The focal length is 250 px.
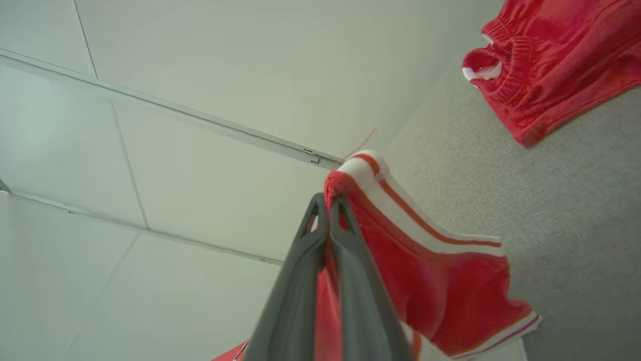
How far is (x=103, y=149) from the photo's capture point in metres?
0.81

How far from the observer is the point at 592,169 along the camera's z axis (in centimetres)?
16.1

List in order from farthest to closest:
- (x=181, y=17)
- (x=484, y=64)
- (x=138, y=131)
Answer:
(x=138, y=131)
(x=181, y=17)
(x=484, y=64)

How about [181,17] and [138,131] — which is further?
[138,131]

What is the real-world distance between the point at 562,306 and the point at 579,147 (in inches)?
4.43

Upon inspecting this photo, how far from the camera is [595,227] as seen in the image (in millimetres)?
153

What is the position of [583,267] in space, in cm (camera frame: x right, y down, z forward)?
(17.4, 5.8, 15.4)

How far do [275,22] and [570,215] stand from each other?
64.5cm

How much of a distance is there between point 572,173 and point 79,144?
1167 millimetres

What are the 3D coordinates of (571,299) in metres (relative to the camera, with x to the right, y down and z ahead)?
(0.169, 0.081, 0.157)

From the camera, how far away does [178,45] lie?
0.61 meters

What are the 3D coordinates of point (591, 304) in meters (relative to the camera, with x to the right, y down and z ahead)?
(0.173, 0.080, 0.147)

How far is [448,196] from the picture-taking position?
0.28 m

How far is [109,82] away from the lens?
0.66 meters

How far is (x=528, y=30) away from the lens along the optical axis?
8.33 inches

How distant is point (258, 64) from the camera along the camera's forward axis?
0.65 m

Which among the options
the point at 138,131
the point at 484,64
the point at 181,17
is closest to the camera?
the point at 484,64

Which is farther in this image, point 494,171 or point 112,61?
point 112,61

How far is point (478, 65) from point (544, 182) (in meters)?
0.16

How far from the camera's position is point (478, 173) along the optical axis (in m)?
0.25

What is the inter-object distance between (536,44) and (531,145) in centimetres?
8.7

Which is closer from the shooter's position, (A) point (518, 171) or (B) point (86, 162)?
(A) point (518, 171)
